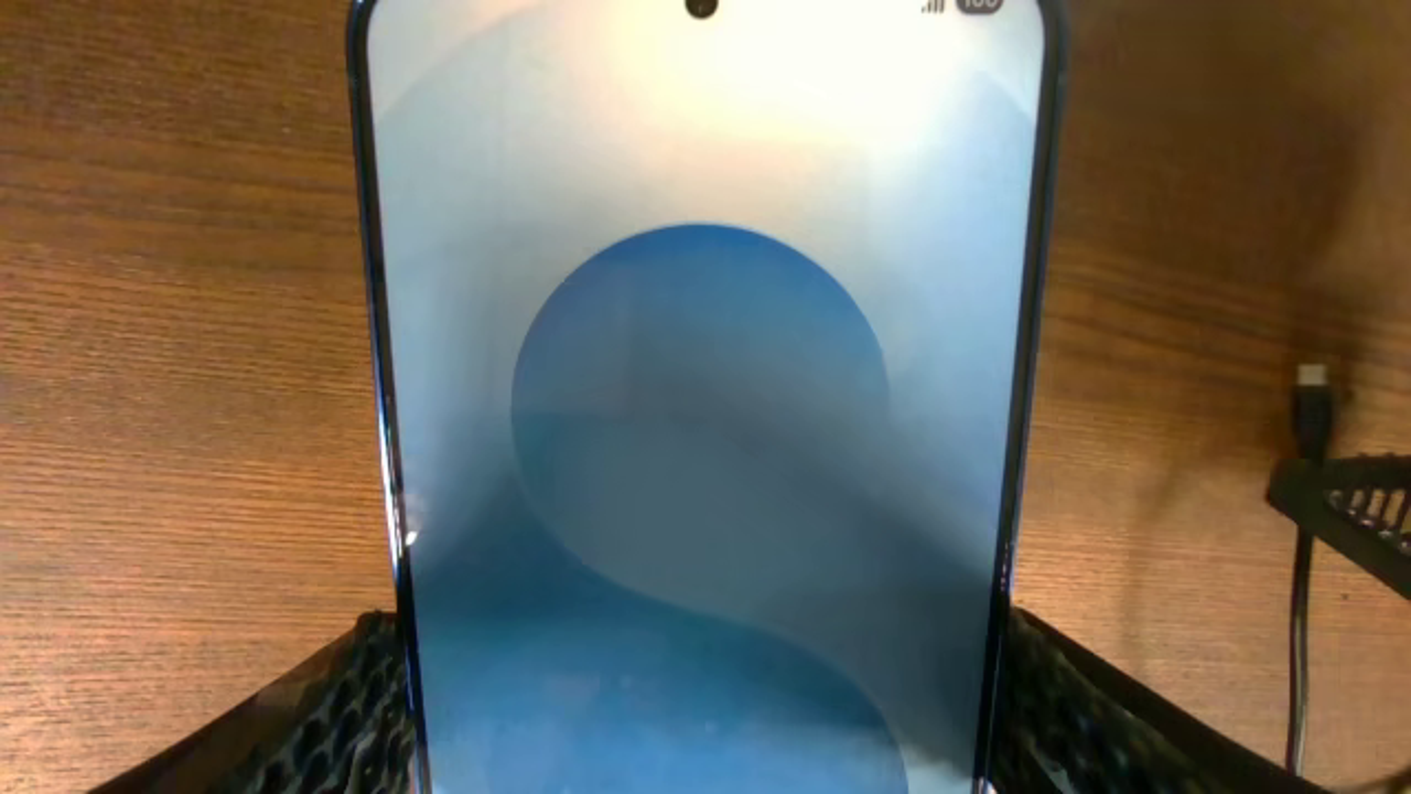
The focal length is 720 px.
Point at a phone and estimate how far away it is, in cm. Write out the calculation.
Location: (708, 195)
Endpoints: (380, 397), (1028, 397)
Apparent size = 1028 - 380 = 648 px
Actual size ≈ 7.3 cm
Distance from the camera = focal length * actual size / apparent size = 720 * 7.3 / 648 = 8.1 cm
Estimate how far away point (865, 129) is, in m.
0.074
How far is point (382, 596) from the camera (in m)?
0.204
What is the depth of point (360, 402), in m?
0.196
